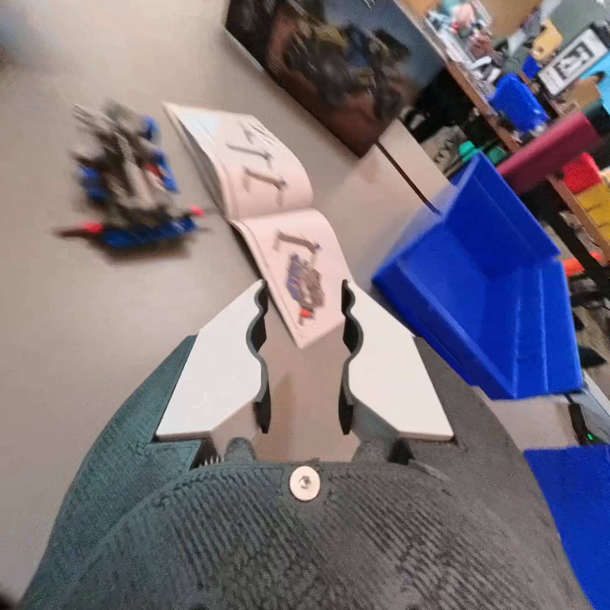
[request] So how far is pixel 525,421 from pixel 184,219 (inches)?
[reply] 21.7 in
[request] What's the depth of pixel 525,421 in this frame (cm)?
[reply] 40.9 cm
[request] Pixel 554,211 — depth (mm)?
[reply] 1379 mm
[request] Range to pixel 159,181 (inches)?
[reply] 7.4 in
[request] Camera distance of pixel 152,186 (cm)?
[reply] 17.4 cm
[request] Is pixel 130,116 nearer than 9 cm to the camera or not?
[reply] no
